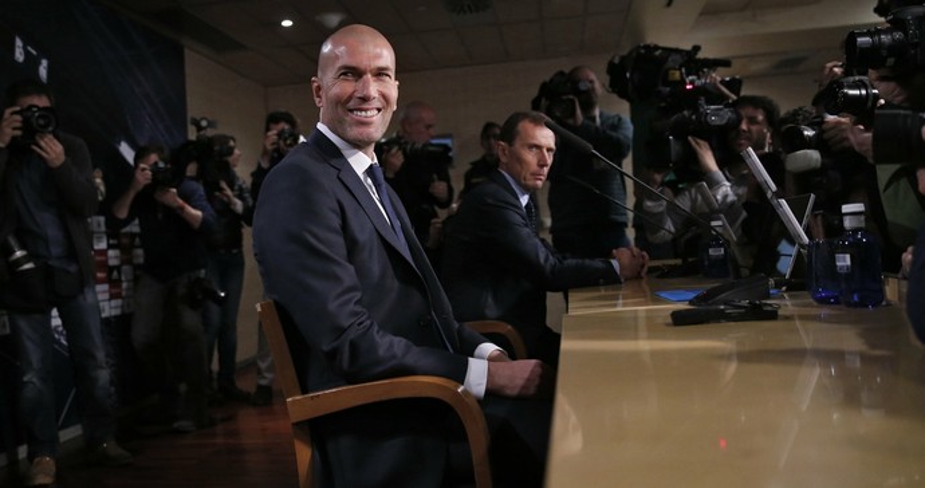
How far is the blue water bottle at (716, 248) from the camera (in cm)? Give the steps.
Edge pixels: (715, 219), (717, 278)
True span ≈ 19.2 cm
Apparent span = √((717 − 715)² + (278 − 219)²) = 59 px
Focal length ≈ 660 px
Distance = focal length × true span / apparent span = 660 × 19.2 / 59 = 214.8 cm
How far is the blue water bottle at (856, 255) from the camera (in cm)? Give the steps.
Edge pixels: (852, 203), (863, 307)
True span ≈ 21.5 cm
Apparent span = √((863 − 852)² + (307 − 203)²) = 105 px
Distance = focal length × true span / apparent span = 660 × 21.5 / 105 = 135.1 cm
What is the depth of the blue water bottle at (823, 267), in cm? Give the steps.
Edge pixels: (819, 239), (825, 304)
True span ≈ 14.0 cm
Apparent span = √((825 − 819)² + (304 − 239)²) = 65 px
Distance = focal length × true span / apparent span = 660 × 14.0 / 65 = 142.2 cm
